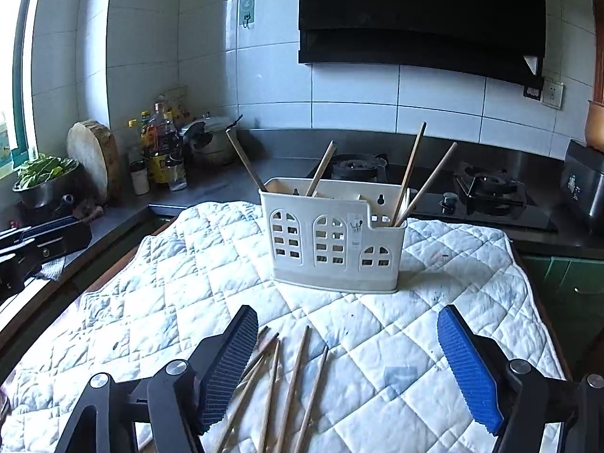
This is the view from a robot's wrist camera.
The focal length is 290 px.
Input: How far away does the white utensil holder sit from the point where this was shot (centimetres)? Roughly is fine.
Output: Its depth is about 38 cm.
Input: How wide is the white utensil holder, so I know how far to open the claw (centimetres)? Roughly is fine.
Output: That'd be about 18 cm.
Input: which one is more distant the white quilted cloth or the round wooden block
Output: I'd go with the round wooden block.
